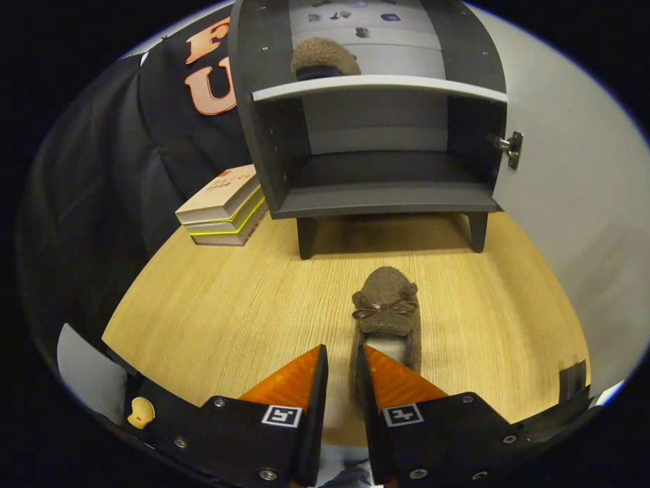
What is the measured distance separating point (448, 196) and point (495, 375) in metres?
0.294

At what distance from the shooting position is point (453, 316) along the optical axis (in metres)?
0.261

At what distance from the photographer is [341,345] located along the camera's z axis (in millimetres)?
260

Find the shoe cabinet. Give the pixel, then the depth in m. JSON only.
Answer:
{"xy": [376, 135], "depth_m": 0.468}

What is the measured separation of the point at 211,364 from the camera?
0.835 feet

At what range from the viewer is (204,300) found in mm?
356

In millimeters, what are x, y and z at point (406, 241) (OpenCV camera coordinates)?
(148, -5, 394)

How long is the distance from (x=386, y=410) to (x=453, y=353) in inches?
8.92

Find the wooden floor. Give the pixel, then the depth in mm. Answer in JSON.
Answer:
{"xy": [224, 301], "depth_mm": 348}

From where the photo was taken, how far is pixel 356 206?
0.300 m

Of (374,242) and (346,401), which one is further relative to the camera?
(374,242)

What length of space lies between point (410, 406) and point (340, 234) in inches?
15.42

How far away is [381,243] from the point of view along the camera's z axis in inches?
15.80

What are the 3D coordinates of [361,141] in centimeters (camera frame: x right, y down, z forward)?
(8.3, -27.9, 48.6)

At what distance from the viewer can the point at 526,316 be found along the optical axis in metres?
0.220

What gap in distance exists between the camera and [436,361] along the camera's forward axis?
0.711 ft

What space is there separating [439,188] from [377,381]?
0.325m

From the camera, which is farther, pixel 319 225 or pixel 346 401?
pixel 319 225

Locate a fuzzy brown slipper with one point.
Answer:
(386, 312)
